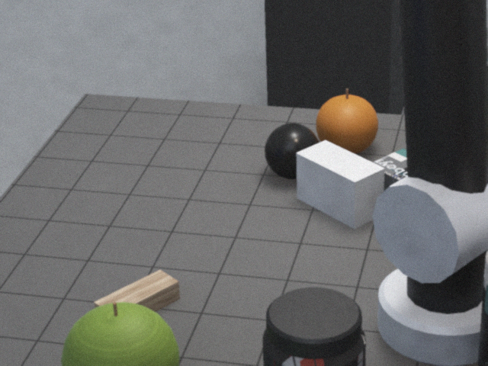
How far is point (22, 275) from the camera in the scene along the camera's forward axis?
1.00 m

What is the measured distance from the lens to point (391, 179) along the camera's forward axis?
1.05 meters

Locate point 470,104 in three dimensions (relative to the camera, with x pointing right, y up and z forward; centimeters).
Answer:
(15.2, 5.2, 80.1)

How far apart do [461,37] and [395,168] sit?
290 millimetres

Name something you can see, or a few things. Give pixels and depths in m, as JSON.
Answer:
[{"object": "ball", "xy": [287, 148], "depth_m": 1.099}, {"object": "block", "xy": [338, 183], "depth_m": 1.044}]

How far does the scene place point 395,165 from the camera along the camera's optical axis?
3.486 ft

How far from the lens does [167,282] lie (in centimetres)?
95.4

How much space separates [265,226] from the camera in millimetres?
1057

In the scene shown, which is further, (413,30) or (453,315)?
(453,315)

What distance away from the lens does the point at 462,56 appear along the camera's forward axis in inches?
30.90

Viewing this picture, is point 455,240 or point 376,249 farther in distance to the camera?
point 376,249

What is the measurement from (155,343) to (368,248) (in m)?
0.28

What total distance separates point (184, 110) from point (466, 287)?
0.49 meters

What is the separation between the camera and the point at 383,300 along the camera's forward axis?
2.932 feet

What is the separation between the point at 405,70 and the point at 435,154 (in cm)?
6.1

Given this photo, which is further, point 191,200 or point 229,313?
point 191,200

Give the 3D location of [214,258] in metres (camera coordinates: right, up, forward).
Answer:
(-0.025, -0.064, 1.014)

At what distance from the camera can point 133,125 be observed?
124.6cm
